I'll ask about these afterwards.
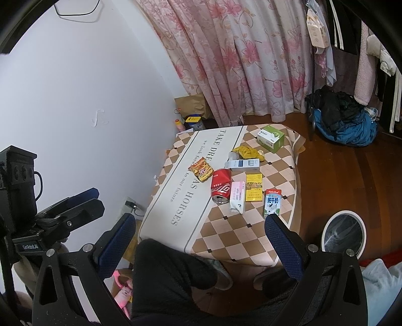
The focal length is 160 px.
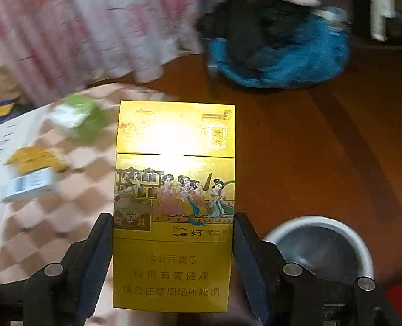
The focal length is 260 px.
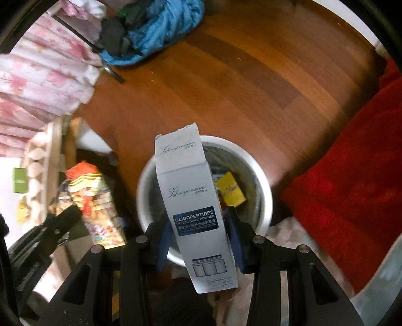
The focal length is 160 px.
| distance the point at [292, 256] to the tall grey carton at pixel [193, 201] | 6.8 cm |
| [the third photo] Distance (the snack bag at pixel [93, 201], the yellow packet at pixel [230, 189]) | 34.9 cm |
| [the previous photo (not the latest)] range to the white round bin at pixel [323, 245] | 54.4 cm |
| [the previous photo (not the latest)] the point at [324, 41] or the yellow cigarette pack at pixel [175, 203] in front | The yellow cigarette pack at pixel [175, 203] |
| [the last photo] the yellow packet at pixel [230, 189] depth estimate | 40.9 cm |
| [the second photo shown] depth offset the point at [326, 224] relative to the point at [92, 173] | 7.0 cm |
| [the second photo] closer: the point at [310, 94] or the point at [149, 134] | The point at [149, 134] |
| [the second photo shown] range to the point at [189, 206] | 11.1 cm |
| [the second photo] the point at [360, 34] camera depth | 81.6 cm |
